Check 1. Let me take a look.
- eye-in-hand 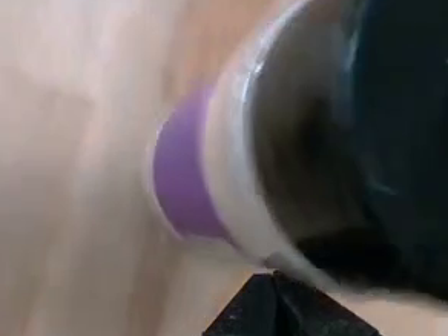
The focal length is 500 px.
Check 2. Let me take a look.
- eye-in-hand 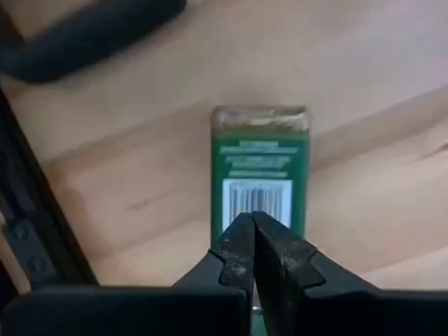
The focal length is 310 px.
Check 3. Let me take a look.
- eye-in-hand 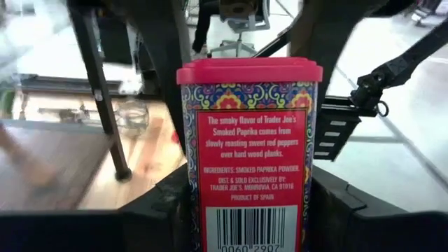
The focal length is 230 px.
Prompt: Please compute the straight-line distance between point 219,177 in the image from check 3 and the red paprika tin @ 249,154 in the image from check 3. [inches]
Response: 0.5 inches.

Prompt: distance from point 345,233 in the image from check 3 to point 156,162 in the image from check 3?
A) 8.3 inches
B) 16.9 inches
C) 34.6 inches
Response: B) 16.9 inches

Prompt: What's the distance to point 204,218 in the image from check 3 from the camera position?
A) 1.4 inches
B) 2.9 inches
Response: B) 2.9 inches

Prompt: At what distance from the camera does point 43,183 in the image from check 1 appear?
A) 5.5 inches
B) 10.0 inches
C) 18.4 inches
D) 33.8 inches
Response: A) 5.5 inches

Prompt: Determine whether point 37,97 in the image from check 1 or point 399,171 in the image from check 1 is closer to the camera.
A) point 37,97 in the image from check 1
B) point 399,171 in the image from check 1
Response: B) point 399,171 in the image from check 1

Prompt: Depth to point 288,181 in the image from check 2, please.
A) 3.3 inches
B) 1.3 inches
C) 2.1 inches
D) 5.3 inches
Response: D) 5.3 inches

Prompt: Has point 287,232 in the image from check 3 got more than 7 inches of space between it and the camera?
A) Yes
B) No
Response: B) No

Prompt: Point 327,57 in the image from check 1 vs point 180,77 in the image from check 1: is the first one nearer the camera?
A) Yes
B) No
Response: A) Yes

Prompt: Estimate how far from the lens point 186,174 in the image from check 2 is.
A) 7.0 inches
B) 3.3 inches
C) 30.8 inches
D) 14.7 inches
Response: A) 7.0 inches

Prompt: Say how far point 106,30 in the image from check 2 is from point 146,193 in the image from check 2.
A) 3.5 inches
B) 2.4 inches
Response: A) 3.5 inches

